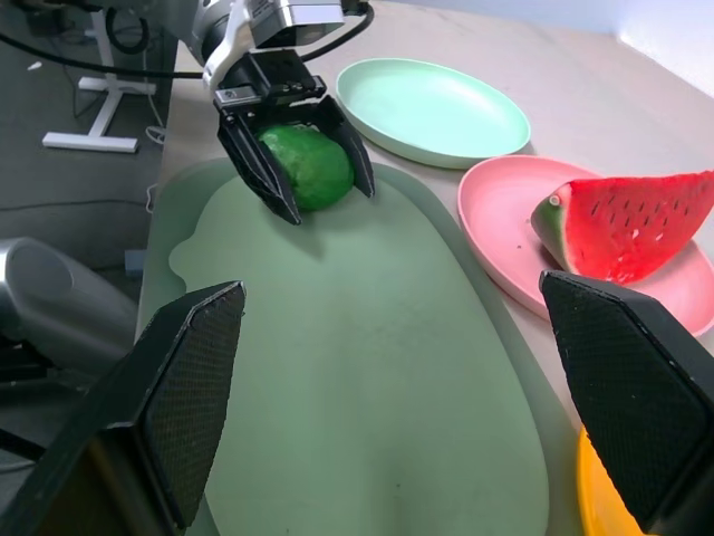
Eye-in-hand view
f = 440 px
Is the surface at (94, 341) set back farther from the camera than the surface at (594, 233)?
Yes
distance camera the surface at (374, 337)
A rough figure will do.
The surface at (374, 337) lies at roughly 241 millimeters from the camera.
For this image, is the surface at (494, 452) less than 80 millimeters away from the camera?
No
For this image, determine the depth of the surface at (610, 312). A rough figure will do.
The photo places the surface at (610, 312) at a depth of 75 millimeters.
checking depth order, the surface at (405, 380) or the surface at (329, 218) nearer the camera?
When the surface at (405, 380) and the surface at (329, 218) are compared by distance to the camera, the closer is the surface at (405, 380).
